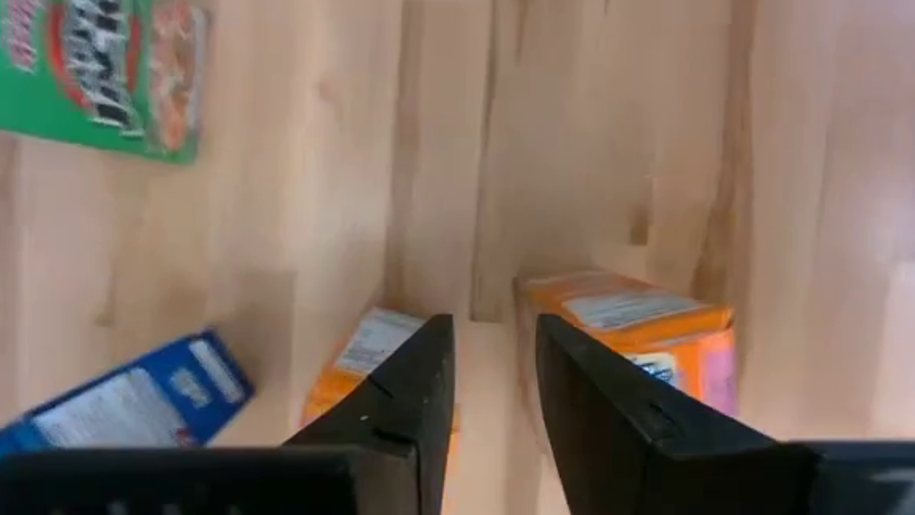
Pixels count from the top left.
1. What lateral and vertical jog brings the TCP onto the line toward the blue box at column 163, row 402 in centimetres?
left: 12.0 cm / down: 6.2 cm
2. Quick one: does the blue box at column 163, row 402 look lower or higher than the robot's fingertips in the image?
lower
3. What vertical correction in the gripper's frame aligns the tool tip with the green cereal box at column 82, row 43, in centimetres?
up: 6.2 cm
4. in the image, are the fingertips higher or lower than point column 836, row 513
higher
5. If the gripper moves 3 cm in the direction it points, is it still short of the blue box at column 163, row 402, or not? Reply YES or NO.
YES
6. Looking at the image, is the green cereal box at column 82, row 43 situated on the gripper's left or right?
left
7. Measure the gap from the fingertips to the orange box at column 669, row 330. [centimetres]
around 5.9 cm
